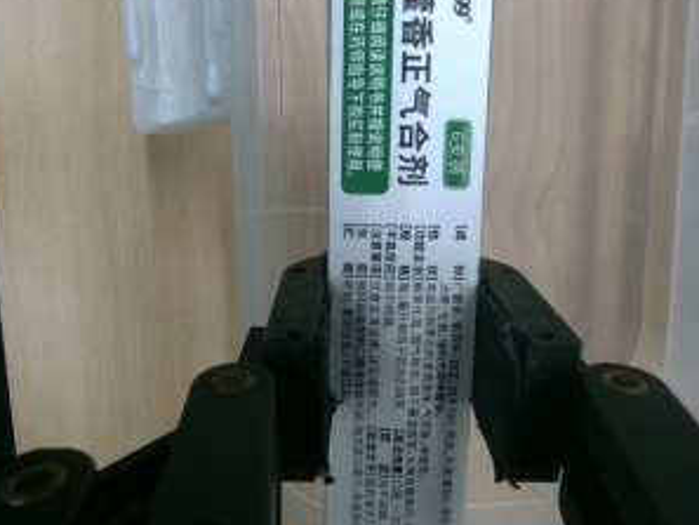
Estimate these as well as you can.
**How far away from the viewer does the spot at pixel x=97, y=213 sit?**
22.9 centimeters

**how far away is the spot at pixel x=60, y=234 from the camera in this shot**
22.9 centimeters

**Estimate the camera's range to the spot at pixel x=36, y=205.**
22.7 centimeters

**Tell me: the spot at pixel x=681, y=434 or the spot at pixel x=212, y=224, which is nearer the camera?**
the spot at pixel x=681, y=434

